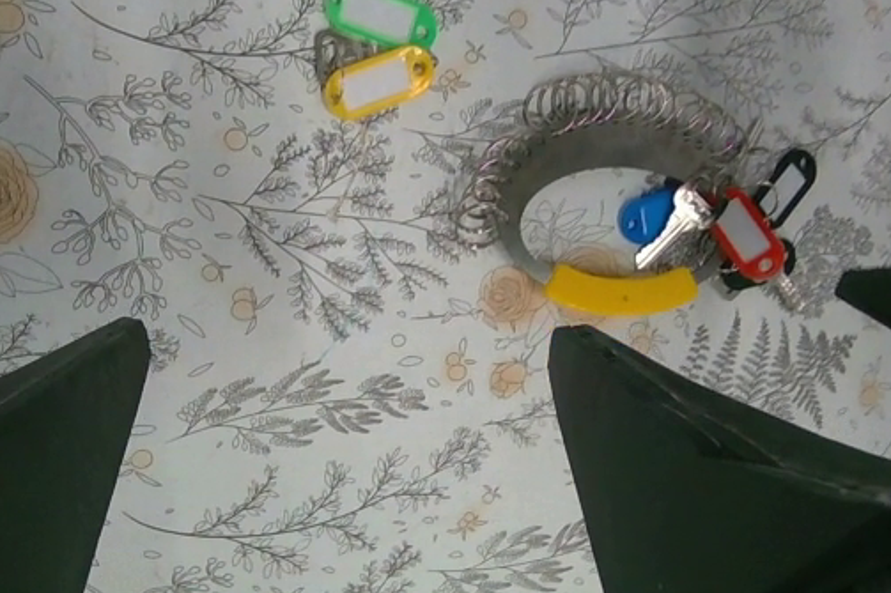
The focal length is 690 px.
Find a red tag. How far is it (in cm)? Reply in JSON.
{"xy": [744, 236], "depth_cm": 32.7}
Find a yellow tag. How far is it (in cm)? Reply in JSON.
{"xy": [387, 80], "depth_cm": 28.5}
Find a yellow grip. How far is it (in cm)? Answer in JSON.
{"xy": [654, 292], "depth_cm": 31.9}
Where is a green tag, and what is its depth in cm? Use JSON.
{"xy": [367, 11], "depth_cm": 28.1}
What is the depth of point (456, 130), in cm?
30.1
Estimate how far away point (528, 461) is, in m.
0.327
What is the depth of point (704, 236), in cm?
34.0
